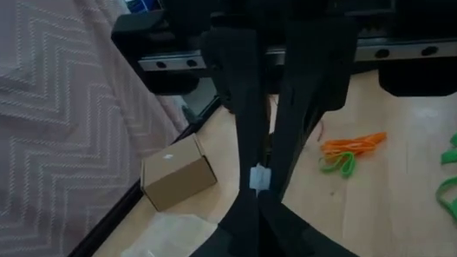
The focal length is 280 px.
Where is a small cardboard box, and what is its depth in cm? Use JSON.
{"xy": [176, 173], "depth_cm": 41.2}
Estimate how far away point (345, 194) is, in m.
0.314
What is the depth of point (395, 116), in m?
0.396
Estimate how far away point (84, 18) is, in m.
1.120
